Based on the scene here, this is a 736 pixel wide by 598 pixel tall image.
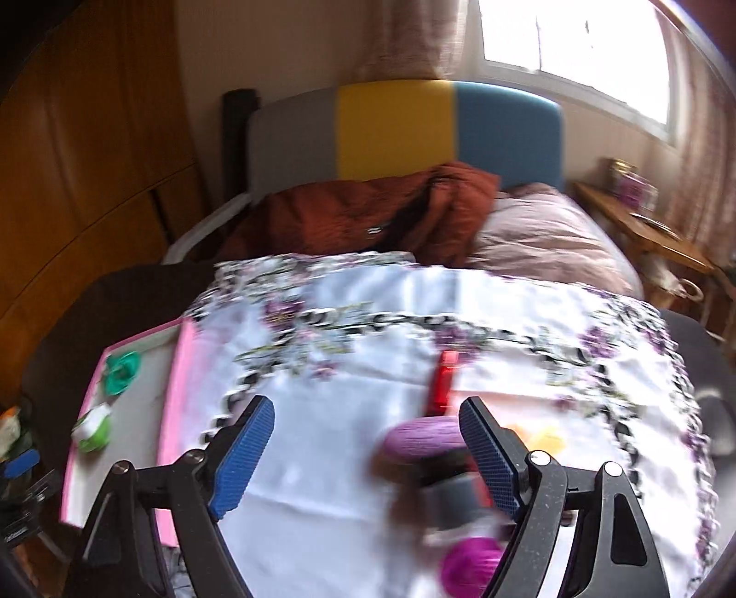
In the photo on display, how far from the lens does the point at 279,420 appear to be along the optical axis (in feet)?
0.846

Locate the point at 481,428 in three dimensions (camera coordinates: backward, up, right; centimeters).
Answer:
(-9.2, -3.9, 4.2)

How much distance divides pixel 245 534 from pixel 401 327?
0.281 meters

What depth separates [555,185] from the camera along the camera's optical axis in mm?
690

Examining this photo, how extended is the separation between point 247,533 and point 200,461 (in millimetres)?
178

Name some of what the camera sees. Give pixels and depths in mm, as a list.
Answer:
- white floral cloth (368, 322): 351 mm

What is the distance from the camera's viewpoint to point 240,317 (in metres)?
0.372

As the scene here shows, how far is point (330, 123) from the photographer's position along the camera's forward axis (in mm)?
765

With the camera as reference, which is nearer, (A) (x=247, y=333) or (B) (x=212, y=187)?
(A) (x=247, y=333)

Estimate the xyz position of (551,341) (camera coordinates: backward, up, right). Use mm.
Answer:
(-306, -24, 237)

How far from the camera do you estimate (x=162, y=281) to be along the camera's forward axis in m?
0.509

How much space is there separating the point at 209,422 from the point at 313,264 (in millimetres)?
285

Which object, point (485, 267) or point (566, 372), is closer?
point (566, 372)

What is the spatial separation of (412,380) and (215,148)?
4.941 ft

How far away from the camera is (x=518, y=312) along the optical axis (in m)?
0.347

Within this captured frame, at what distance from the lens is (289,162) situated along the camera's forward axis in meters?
0.860

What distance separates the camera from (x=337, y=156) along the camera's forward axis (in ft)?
2.671

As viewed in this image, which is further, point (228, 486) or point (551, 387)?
point (551, 387)
